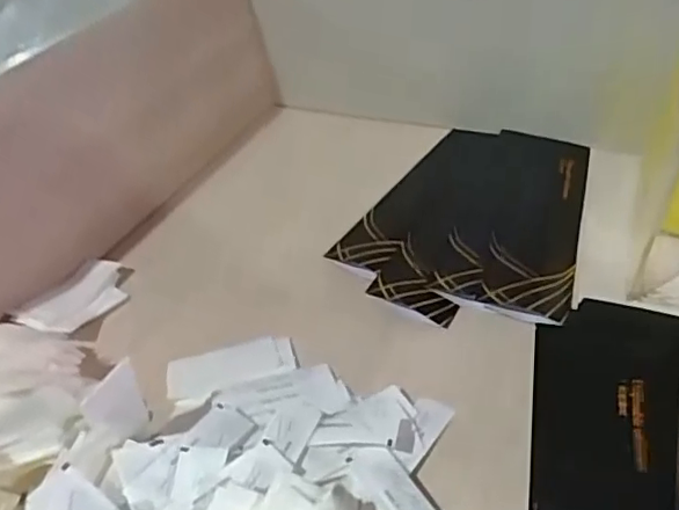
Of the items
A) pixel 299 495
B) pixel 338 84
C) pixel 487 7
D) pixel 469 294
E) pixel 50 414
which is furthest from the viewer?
pixel 338 84

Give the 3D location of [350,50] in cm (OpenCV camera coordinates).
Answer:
(1.7, -30.0, 97.1)

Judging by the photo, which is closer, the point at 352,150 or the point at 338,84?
the point at 352,150

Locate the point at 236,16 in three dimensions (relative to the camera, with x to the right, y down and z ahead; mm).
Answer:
(-120, -281, 790)

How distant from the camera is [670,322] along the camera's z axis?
20.09 inches

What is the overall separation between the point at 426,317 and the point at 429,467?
0.13 m

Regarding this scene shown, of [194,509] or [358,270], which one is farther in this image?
[358,270]

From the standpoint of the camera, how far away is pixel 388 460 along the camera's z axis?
0.44 m

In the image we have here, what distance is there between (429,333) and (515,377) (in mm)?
80

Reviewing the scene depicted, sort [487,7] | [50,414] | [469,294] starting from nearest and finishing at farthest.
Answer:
[50,414], [469,294], [487,7]

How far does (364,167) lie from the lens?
0.77 metres

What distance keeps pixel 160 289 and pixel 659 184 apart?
0.47 metres

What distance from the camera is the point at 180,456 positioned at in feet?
1.44

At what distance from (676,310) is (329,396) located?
0.29m

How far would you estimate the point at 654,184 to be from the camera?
606 millimetres

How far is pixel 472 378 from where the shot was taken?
19.91 inches

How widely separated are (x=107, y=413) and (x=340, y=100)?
30.48 inches

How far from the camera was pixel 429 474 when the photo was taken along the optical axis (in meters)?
0.46

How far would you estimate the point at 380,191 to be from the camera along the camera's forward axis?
0.77 meters

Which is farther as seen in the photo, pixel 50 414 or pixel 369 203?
pixel 369 203

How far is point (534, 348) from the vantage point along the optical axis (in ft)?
1.69

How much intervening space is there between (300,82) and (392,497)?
824 mm

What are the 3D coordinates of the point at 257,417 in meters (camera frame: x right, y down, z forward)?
(-0.058, 0.117, 0.488)
